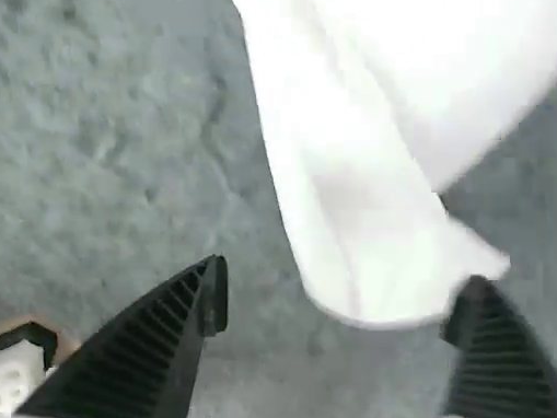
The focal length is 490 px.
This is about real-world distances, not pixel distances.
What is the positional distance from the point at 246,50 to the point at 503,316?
129mm

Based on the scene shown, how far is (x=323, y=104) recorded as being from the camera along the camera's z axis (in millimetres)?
194

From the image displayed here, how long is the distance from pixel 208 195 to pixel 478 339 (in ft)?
0.43

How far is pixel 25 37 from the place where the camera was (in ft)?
0.58

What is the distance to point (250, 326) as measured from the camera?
0.762 feet

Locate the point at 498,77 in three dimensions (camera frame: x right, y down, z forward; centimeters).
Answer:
(8.6, -5.2, 19.6)

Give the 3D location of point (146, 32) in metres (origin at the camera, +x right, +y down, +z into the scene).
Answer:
(-0.049, -0.066, 0.180)

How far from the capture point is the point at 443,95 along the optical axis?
0.646 feet

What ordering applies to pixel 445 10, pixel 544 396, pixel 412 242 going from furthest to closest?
pixel 412 242 > pixel 445 10 > pixel 544 396

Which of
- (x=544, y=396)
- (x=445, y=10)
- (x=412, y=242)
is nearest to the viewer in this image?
(x=544, y=396)

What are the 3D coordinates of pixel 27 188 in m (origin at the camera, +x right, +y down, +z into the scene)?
(-0.103, -0.008, 0.200)

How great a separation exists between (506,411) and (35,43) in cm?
18.5

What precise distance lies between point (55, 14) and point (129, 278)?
0.365ft

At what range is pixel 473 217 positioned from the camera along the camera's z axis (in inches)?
8.56

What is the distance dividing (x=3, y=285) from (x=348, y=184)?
0.516 ft

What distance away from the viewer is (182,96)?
0.624 feet

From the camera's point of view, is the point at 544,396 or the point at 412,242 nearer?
the point at 544,396

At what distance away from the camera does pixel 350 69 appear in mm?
191

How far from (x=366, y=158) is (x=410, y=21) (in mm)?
54

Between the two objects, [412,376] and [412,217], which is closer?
[412,217]

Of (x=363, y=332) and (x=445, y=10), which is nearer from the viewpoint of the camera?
(x=445, y=10)

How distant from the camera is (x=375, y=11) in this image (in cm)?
18.3

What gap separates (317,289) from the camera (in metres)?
0.23
